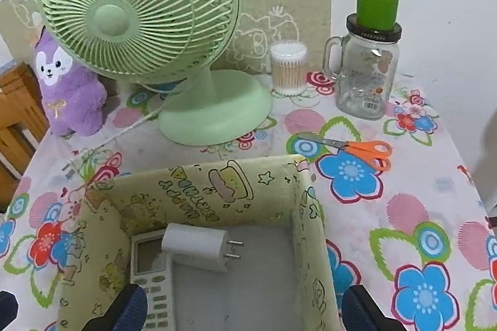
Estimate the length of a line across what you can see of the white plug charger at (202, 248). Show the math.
Real size ≈ 6.1 cm
Endpoints: (161, 243), (229, 252)
Apparent size = sqrt((229 - 161)^2 + (252 - 243)^2) = 69 px
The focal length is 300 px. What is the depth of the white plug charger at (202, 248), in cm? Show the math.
Depth = focal length * real size / apparent size = 300 * 6.1 / 69 = 26.5 cm
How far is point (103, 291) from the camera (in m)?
0.235
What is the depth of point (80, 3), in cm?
18.7
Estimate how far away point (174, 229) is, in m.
0.262
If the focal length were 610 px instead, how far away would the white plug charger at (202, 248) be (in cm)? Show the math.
Depth = focal length * real size / apparent size = 610 * 6.1 / 69 = 53.9 cm
